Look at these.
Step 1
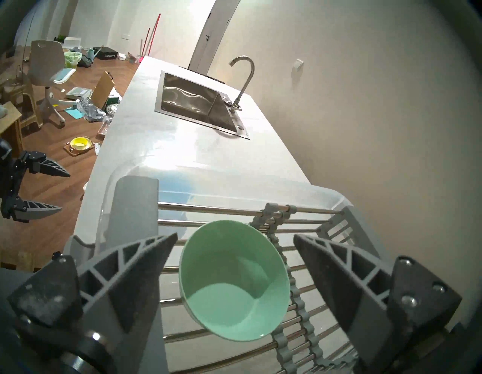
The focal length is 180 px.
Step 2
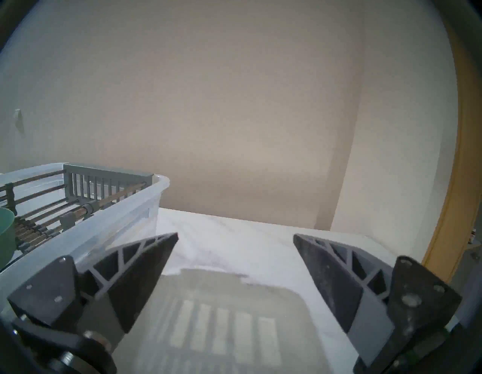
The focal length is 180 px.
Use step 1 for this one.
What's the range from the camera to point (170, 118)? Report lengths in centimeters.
68.6 cm

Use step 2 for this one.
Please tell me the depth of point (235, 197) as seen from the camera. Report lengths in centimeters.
104.7 cm

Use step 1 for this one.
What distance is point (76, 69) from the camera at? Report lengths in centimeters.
212.6 cm

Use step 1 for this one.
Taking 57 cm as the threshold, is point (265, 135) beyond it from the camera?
yes

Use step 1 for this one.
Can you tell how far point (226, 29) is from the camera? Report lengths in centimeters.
256.1 cm

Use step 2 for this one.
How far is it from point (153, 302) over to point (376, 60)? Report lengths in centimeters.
134.1 cm

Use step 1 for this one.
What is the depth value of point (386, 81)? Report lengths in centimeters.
75.5 cm

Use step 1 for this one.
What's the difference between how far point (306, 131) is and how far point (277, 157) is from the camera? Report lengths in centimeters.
28.5 cm

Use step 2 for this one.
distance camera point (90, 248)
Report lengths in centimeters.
17.1 cm

